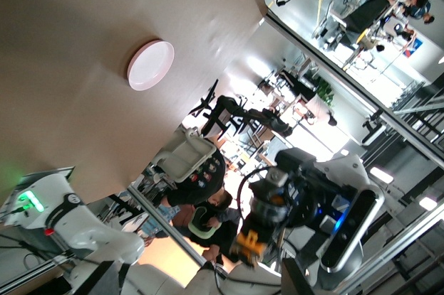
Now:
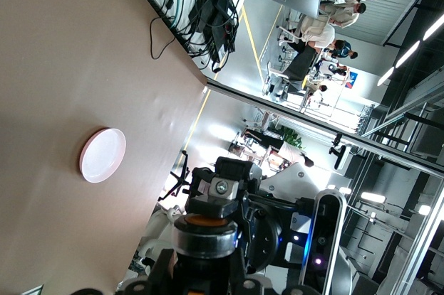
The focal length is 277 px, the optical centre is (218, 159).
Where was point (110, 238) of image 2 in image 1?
[135, 143]
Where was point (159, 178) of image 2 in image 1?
[192, 99]
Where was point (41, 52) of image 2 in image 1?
out of view
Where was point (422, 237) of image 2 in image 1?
[416, 228]
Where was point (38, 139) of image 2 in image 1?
[99, 36]
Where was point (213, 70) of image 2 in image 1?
[277, 2]
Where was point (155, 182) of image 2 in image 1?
[186, 102]
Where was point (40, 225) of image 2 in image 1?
[83, 116]
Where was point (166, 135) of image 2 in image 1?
[210, 59]
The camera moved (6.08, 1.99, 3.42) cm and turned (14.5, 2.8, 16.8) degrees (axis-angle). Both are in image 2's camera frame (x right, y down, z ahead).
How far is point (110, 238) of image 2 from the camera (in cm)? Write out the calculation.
Same point in image 1: (135, 143)
Lens distortion: small
With the camera's turn undone = (135, 143) rotated by (-14.5, -2.8, -16.8) degrees = (127, 241)
Shift in x = 127 - 110 = 17 px
Pixels from centre = 127 - 218 = -91 px
Depth = (focal length × move right - pixels from centre × move ahead) / shift = (277 × 6.08 - (-91) × 3.42) / 17 = (1684.16 - (-311.22)) / 17 = 1995.38 / 17 = 117.4 cm
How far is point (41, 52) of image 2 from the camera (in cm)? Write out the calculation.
Same point in image 1: out of view, so can't triangulate
Depth ≈ 58.0 cm
